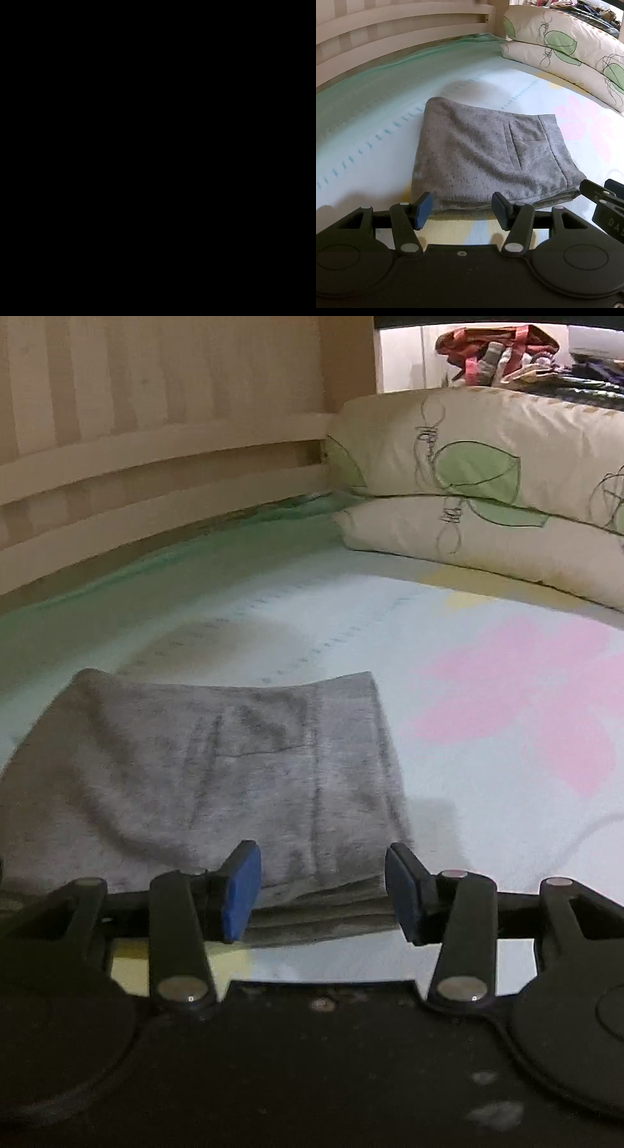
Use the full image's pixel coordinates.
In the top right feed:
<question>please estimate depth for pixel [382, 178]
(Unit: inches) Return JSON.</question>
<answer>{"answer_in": 10.5}</answer>
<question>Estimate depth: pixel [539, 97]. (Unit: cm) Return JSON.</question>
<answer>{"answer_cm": 49.1}</answer>
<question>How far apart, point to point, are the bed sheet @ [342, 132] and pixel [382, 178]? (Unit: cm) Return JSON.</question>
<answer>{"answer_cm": 18.5}</answer>
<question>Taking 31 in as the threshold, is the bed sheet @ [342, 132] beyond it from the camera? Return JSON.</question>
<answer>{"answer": false}</answer>
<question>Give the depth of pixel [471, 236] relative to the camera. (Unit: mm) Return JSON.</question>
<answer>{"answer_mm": 216}</answer>
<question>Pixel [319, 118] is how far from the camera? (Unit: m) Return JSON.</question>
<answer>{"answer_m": 0.374}</answer>
